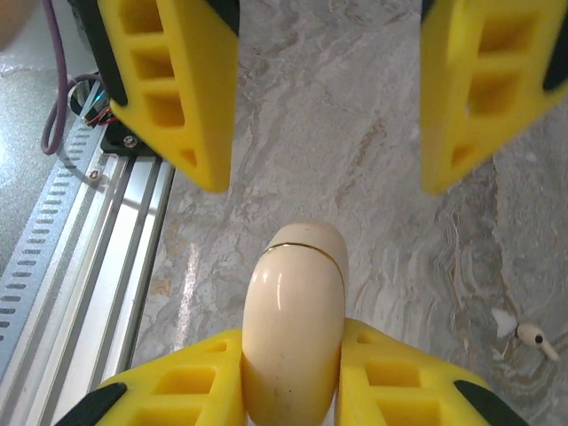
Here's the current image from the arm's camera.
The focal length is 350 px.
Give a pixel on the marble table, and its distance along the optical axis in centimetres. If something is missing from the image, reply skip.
(373, 133), 37.3 centimetres
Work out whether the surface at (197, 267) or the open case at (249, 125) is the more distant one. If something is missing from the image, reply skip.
skip
